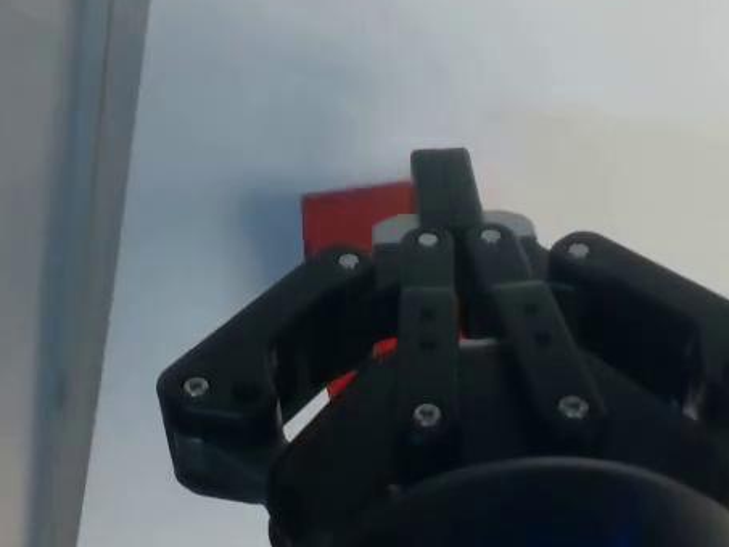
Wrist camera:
Checking: how far is the spot at 687,197 from my camera right now? Tell me briefly.

Approximately 13.0 in.

Is the spot at 203,448 nearer to the camera than the spot at 630,57, or the other way round? Tell me briefly.

Looks like the spot at 203,448.

How far away does the spot at 424,470 sit from the point where this was shot? Answer in a sentence.

It's roughly 5.3 in from the lens.

The spot at 436,103 — depth? Tell me briefly.

Maybe 11.8 in.

Please tell me the depth of the spot at 245,155 as seen from the camera. Tell me briefly.

Around 12.1 in.

